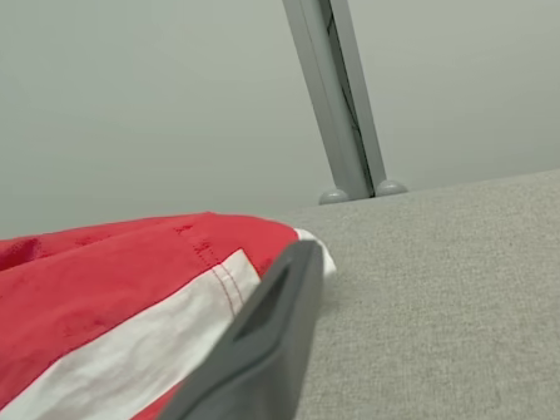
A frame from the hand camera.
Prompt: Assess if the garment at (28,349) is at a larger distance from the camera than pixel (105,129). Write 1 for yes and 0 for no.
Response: 0

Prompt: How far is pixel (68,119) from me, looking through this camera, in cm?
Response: About 78.7 cm

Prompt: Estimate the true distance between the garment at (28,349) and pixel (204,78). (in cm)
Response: About 49.6 cm

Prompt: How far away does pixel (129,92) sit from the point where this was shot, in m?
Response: About 0.752 m

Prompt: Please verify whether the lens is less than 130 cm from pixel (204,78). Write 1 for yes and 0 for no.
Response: 1

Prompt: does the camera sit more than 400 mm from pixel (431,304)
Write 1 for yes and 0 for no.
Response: 0

